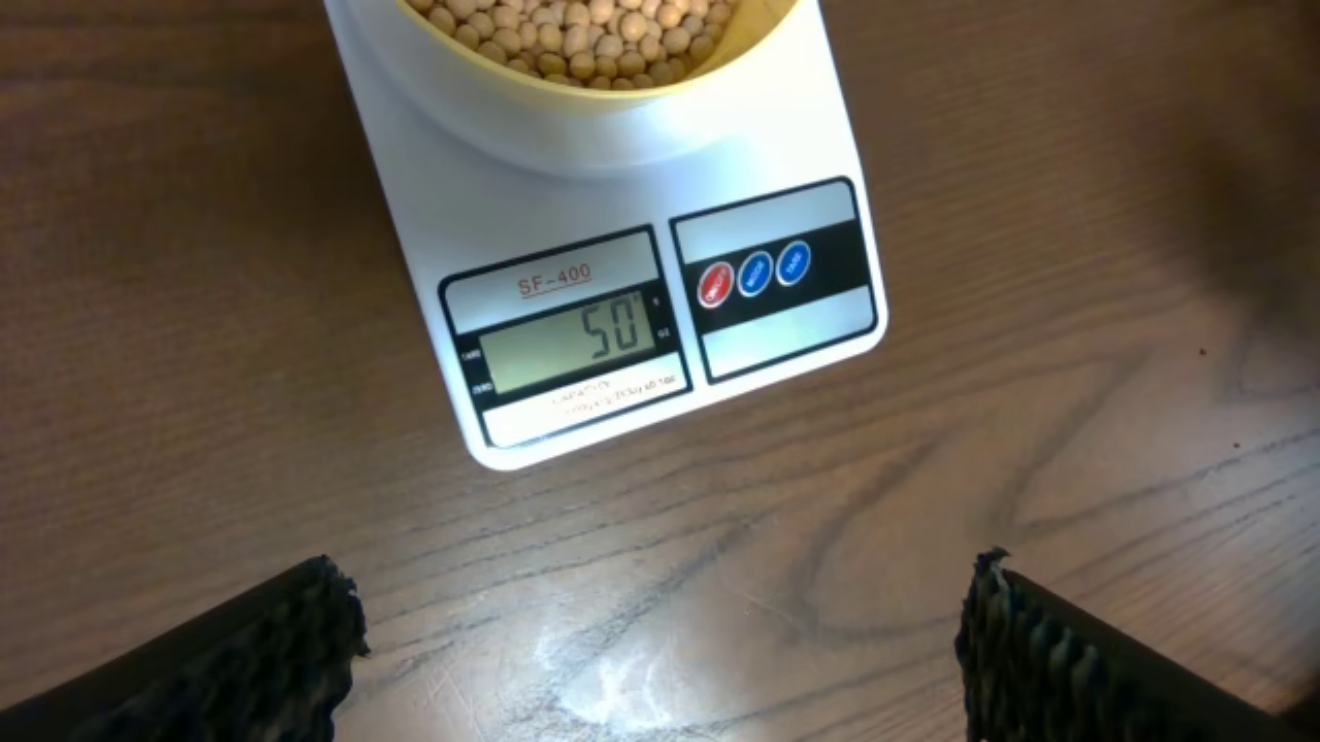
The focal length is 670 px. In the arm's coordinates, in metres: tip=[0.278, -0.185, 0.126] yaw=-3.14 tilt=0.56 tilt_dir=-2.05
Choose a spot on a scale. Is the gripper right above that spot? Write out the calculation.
Scale: pixel (572, 293)
Going straight down, the gripper lands at: (550, 484)
Offset right in the picture: about 0.003 m
Offset up in the picture: about 0.061 m
Picture right, in the arm's axes = (cos(yaw), sin(yaw)) = (cos(-3.14), sin(-3.14)) = (-1.000, -0.002)
Picture up, in the arm's axes = (-sin(yaw), cos(yaw)) = (0.002, -1.000)
Move = offset right * picture right + offset up * picture up = 0.003 * (-1.000, -0.002) + 0.061 * (0.002, -1.000) = (-0.003, -0.061) m
New position = tip + move = (0.278, -0.185) + (-0.003, -0.061) = (0.275, -0.246) m
Distance to move = sqrt((-0.003)^2 + (-0.061)^2) = 0.061 m
Lined up (within 0.02 m)? 0.061 >= 0.02, so no
